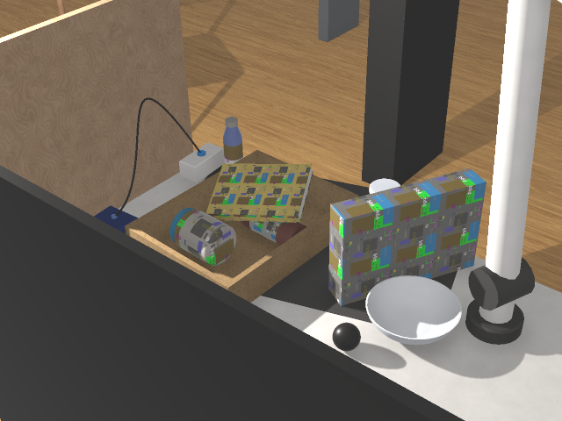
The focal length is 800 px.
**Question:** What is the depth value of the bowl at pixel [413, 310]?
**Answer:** I'd say 5.0 ft.

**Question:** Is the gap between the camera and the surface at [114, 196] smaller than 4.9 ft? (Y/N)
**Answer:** N

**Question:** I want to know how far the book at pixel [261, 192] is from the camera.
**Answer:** Its depth is about 5.5 ft.

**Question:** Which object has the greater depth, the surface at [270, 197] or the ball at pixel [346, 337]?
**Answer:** The surface at [270, 197] is the more distant one.

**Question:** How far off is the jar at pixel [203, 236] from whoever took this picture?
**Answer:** Roughly 5.3 ft.

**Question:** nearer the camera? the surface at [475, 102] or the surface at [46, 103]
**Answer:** The surface at [46, 103] is nearer the lens.

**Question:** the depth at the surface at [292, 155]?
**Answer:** 11.7 ft from the camera.

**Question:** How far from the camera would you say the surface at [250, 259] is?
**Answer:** That's 5.5 ft.

